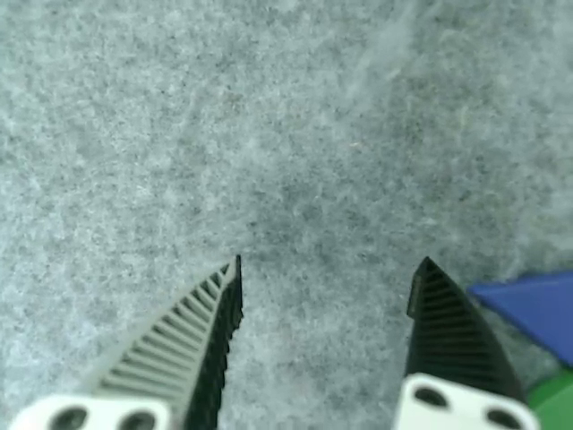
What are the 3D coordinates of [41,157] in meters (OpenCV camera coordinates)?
(-0.081, -0.020, 0.135)

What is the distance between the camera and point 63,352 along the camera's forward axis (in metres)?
0.144

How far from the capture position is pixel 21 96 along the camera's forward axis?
0.432 feet

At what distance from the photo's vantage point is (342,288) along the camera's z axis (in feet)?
0.461

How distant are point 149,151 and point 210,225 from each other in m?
0.032

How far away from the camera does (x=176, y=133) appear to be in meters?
0.133

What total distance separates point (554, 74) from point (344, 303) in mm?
102

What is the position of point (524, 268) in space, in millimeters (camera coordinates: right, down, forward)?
(82, 18, 140)

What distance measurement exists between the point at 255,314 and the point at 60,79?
0.330 feet

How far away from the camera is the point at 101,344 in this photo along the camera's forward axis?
143 mm

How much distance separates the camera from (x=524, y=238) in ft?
0.454

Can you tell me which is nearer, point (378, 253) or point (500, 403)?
point (500, 403)

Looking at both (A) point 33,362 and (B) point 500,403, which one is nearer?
(B) point 500,403

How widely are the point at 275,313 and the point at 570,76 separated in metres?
0.126

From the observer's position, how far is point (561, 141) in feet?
0.441

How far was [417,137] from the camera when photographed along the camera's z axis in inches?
5.28

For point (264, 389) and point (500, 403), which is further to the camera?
point (264, 389)

